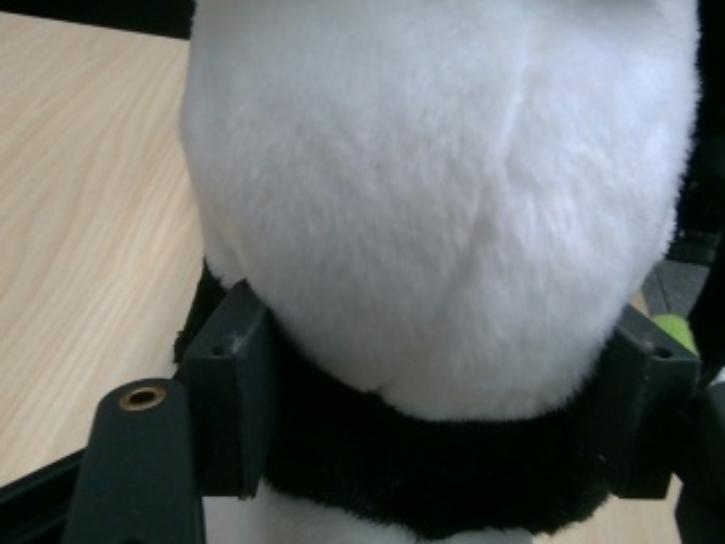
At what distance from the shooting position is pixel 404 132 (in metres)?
0.066

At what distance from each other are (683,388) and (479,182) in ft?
0.141

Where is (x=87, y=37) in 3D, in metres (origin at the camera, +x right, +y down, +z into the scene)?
(-0.241, -0.206, 0.433)

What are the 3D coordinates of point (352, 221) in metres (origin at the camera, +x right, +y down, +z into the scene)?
(-0.001, -0.007, 0.070)

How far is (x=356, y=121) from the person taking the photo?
0.068m

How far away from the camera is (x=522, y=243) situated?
0.067 meters

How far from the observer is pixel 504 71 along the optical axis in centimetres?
6.5

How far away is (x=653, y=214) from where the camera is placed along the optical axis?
0.070 meters

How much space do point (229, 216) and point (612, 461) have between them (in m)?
0.074

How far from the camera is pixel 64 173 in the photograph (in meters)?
0.318

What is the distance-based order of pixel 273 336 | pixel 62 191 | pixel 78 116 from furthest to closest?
pixel 78 116, pixel 62 191, pixel 273 336

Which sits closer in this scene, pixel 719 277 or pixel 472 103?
pixel 472 103

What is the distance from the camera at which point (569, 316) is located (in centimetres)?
7.2

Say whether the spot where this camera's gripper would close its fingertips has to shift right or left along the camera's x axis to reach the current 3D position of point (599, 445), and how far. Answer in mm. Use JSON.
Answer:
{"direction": "right", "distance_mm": 28}

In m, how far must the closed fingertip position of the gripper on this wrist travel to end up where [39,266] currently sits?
0.243

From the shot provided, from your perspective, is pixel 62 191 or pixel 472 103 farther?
pixel 62 191

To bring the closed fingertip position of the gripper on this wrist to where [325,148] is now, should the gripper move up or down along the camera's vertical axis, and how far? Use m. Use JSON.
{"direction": "up", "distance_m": 0.025}

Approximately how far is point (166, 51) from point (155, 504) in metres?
0.462

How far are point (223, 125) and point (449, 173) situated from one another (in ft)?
0.165

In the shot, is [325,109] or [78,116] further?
[78,116]

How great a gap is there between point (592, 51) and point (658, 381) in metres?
0.048

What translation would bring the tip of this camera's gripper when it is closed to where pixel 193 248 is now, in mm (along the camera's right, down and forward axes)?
(-110, -21, 174)

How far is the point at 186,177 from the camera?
326 millimetres

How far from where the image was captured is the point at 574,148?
0.214ft

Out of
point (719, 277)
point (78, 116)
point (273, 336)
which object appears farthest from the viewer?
point (719, 277)

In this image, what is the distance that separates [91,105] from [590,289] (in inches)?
15.74

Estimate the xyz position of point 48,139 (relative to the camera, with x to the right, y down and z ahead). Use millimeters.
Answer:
(-215, -91, 339)
